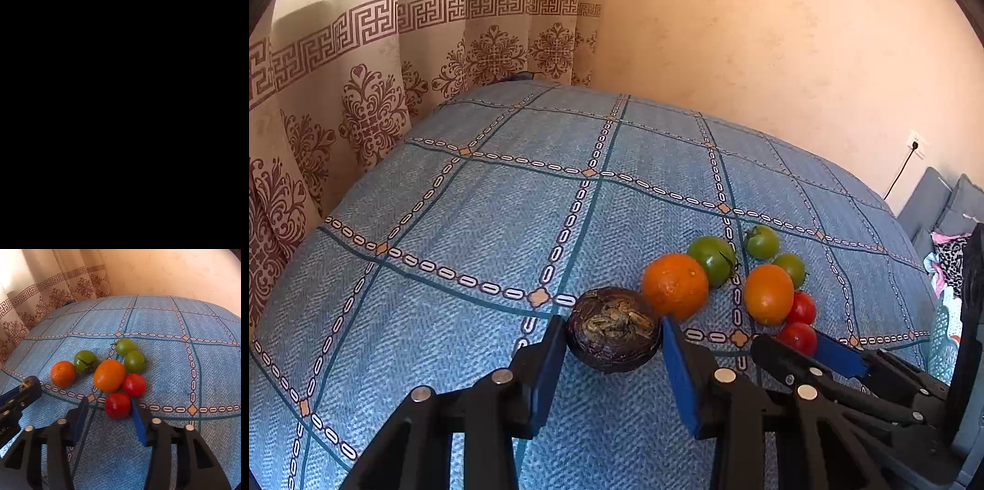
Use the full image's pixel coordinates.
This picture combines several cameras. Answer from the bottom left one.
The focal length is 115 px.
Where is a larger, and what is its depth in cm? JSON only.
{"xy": [109, 376], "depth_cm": 12.5}
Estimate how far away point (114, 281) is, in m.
0.780
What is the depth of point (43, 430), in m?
0.068
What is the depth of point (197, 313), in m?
0.201
